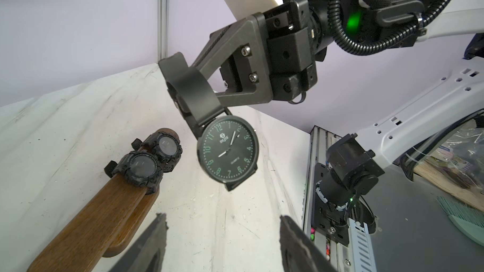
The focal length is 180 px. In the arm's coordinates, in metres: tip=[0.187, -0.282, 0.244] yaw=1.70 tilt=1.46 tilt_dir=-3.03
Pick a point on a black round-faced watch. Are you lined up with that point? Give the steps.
Black round-faced watch: at (227, 150)
Spot straight below the gripper: below the image
Gap right in the image: about -0.002 m
Gap up in the image: about 0.036 m
Image right, in the arm's axes = (cos(yaw), sin(yaw)) = (cos(1.70), sin(1.70)) = (-0.129, 0.992)
Image up, in the arm's axes = (-sin(yaw), cos(yaw)) = (-0.992, -0.129)
Move = gap right * image right + gap up * image up = -0.002 * (-0.129, 0.992) + 0.036 * (-0.992, -0.129) = (-0.035, -0.007) m
New position = tip + move = (0.187, -0.282) + (-0.035, -0.007) = (0.152, -0.289) m
Distance to move = sqrt((-0.035)^2 + (-0.007)^2) = 0.036 m
Lined up (within 0.02 m)? 0.036 >= 0.02, so no
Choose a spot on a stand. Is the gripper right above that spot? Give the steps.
Stand: at (84, 221)
Spot straight below the gripper: below the image
Gap right in the image: about -0.137 m
Gap up in the image: about 0.063 m
Image right, in the arm's axes = (cos(yaw), sin(yaw)) = (cos(1.70), sin(1.70)) = (-0.129, 0.992)
Image up, in the arm's axes = (-sin(yaw), cos(yaw)) = (-0.992, -0.129)
Move = gap right * image right + gap up * image up = -0.137 * (-0.129, 0.992) + 0.063 * (-0.992, -0.129) = (-0.045, -0.144) m
New position = tip + move = (0.187, -0.282) + (-0.045, -0.144) = (0.142, -0.426) m
Distance to move = sqrt((-0.045)^2 + (-0.144)^2) = 0.151 m
Lined up (within 0.02 m)? 0.151 >= 0.02, so no
